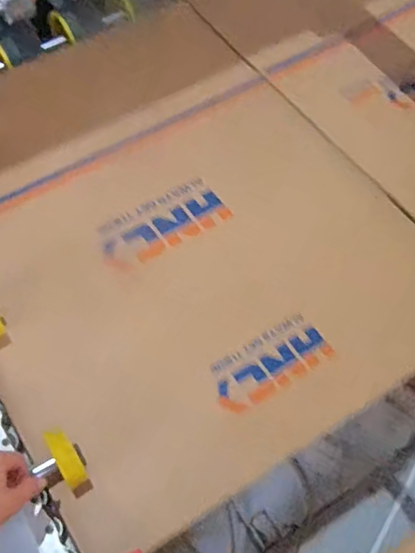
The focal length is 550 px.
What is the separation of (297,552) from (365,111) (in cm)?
109.6

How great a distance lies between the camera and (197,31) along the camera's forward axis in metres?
1.240

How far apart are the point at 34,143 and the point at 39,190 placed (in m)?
0.209

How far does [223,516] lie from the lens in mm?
1406

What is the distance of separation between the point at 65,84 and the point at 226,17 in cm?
38.1

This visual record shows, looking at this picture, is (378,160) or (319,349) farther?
(378,160)

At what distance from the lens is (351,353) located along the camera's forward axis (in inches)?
37.69

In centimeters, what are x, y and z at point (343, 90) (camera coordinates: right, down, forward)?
(24.8, -34.4, 108.2)

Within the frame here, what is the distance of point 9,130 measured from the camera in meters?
1.079

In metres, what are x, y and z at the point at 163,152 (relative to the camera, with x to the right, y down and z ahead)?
(-0.085, -0.226, 1.027)

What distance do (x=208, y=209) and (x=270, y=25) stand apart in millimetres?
539

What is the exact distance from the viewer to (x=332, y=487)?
1.488 m

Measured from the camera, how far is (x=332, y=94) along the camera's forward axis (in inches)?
42.36

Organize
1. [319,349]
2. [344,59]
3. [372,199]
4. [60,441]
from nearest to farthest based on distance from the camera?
[60,441], [319,349], [372,199], [344,59]

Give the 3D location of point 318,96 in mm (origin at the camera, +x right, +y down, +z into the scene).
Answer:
(201, -331, 1075)

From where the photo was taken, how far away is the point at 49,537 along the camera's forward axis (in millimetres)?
618

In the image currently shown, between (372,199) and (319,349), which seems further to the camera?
(372,199)

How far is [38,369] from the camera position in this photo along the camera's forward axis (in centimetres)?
75.5

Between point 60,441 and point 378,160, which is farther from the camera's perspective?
point 378,160

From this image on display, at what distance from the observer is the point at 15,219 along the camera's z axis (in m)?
0.891

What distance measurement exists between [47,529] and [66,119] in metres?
0.814

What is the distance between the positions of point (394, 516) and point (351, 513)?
110 mm

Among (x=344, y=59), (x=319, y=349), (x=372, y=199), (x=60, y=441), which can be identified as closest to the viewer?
(x=60, y=441)
